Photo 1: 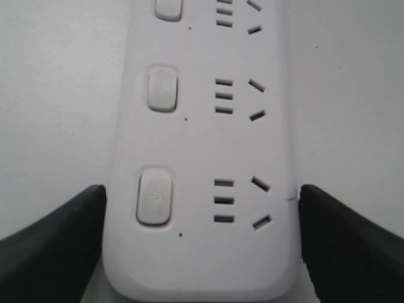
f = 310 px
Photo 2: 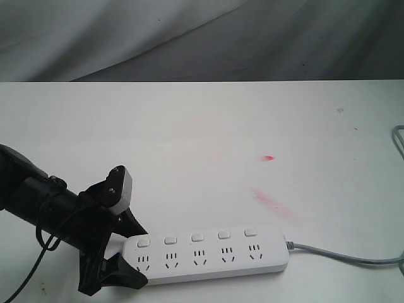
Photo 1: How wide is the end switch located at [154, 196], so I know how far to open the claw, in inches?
My estimate is 0.5 inches.
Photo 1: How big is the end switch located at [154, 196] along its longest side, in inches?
around 0.8 inches
